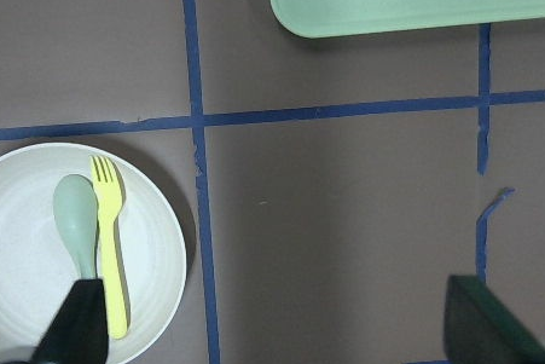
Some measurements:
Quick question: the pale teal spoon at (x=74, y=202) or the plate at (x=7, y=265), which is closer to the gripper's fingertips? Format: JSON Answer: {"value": "pale teal spoon"}
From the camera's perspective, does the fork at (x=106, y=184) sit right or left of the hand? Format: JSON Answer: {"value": "left"}
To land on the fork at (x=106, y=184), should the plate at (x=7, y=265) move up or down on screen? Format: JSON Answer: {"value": "up"}
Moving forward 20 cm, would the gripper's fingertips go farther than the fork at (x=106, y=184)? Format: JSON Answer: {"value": false}
